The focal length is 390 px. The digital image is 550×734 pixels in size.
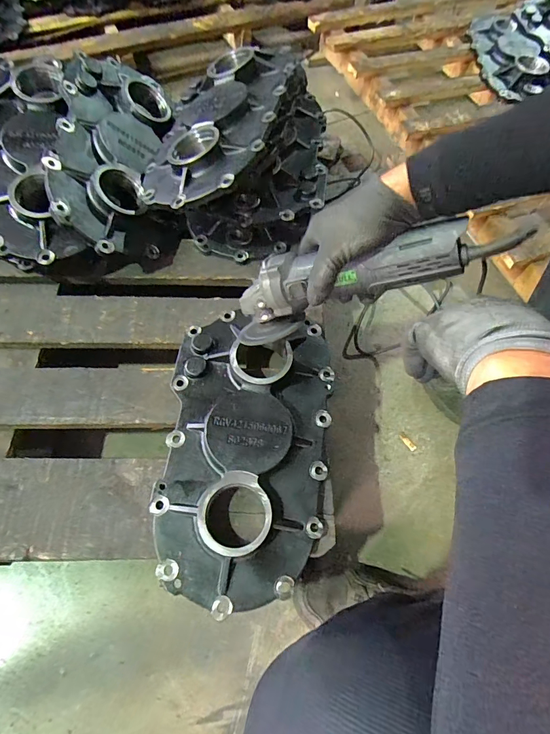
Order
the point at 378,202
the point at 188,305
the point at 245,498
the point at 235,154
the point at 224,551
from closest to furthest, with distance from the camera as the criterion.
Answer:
the point at 378,202
the point at 224,551
the point at 245,498
the point at 235,154
the point at 188,305

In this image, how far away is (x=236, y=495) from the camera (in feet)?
1.640

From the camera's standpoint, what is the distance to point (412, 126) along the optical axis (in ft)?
2.940

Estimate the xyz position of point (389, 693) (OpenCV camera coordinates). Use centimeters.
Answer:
(5.2, 14.8, 17.6)

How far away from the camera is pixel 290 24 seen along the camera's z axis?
1153 millimetres

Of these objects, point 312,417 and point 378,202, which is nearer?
point 378,202

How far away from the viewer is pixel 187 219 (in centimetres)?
67.0

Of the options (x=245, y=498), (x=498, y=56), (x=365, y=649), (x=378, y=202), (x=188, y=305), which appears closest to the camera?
(x=365, y=649)

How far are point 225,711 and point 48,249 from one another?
69.4 centimetres

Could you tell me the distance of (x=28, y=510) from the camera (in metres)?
0.480

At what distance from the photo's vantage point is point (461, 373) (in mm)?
239

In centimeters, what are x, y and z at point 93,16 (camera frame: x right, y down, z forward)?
(-48.5, -93.5, 103.2)

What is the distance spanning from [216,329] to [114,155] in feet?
1.044

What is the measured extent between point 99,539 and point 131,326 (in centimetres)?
30.1

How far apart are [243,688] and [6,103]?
947mm

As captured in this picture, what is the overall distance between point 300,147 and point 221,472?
0.583 m

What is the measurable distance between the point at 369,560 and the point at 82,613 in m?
0.429

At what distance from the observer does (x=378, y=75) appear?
100.4 cm

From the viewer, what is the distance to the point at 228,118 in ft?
1.934

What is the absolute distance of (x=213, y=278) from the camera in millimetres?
655

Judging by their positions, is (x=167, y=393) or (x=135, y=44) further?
(x=135, y=44)

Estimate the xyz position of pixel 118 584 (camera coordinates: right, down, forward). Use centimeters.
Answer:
(-23.3, 32.2, 57.4)
